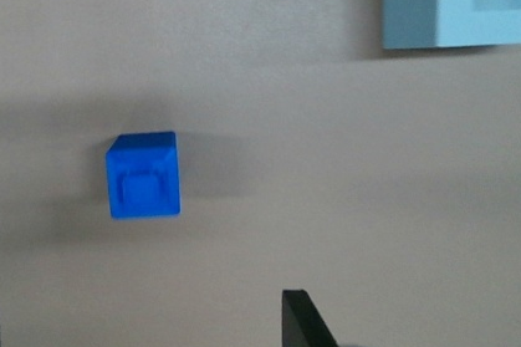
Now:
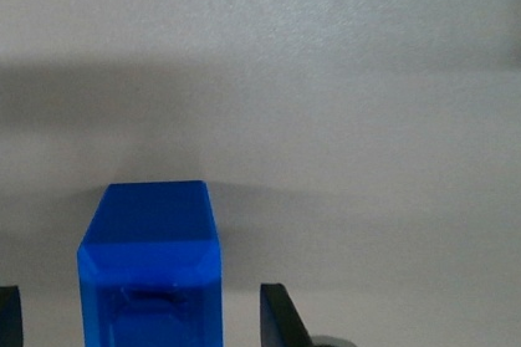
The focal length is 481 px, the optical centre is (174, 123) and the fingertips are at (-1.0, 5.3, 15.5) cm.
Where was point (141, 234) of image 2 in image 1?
[137, 148]
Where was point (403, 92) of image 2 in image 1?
[286, 76]
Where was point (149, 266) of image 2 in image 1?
[142, 159]
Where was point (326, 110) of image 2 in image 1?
[243, 87]
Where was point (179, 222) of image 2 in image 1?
[155, 140]
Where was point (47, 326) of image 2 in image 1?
[88, 222]
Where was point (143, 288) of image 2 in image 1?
[137, 170]
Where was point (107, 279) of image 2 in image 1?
[119, 167]
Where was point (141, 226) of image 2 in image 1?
[137, 146]
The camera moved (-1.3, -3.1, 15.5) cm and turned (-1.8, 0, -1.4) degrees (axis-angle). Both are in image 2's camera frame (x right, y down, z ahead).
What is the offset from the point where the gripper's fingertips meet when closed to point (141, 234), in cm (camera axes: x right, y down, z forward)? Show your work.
Same point in image 1: (137, 148)
Lens distortion: small
Without the rotation = (137, 148) rotated by (1.8, 0, 1.4) degrees = (137, 132)
Shift in y = 132 − 234 = -102 px
Pixels from centre = 132 − 123 = 9 px
Depth = (focal length × move down − pixels from centre × move ahead) ÷ shift = (481 × (-3.1) − 9 × 15.5) ÷ (-102) = (-1491.1 − 139.5) ÷ (-102) = -1630.6 ÷ (-102) = 16.0 cm
Right of the camera = (x − centre x) × depth ÷ focal length = (141 − 174) × 16.0 ÷ 481 = -1.1 cm
Down from the camera = (y − centre y) × depth ÷ focal length = (234 − 123) × 16.0 ÷ 481 = 3.7 cm
Offset = (right, down, depth) − fingertips = (-1.1, 3.7, 16.0) − (-1.0, 5.3, 15.5) = (-0.1, -1.6, 0.5) cm
Between the fingers? maybe
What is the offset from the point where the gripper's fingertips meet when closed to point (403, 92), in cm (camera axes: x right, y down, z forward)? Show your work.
Same point in image 1: (286, 76)
Lens distortion: small
Without the rotation = (286, 76) rotated by (1.8, 0, 1.4) degrees = (288, 63)
Shift in x = 288 − 403 = -115 px
Pixels from centre = 288 − 174 = 114 px
Depth = (focal length × move right − pixels from centre × move ahead) ÷ shift = (481 × (-1.3) − 114 × 15.5) ÷ (-115) = (-625.3 − 1767) ÷ (-115) = -2392.3 ÷ (-115) = 20.8 cm
Right of the camera = (x − centre x) × depth ÷ focal length = (403 − 174) × 20.8 ÷ 481 = 9.9 cm
Down from the camera = (y − centre y) × depth ÷ focal length = (92 − 123) × 20.8 ÷ 481 = -1.3 cm
Offset = (right, down, depth) − fingertips = (9.9, -1.3, 20.8) − (-1.0, 5.3, 15.5) = (10.9, -6.6, 5.3) cm
Between the fingers? no
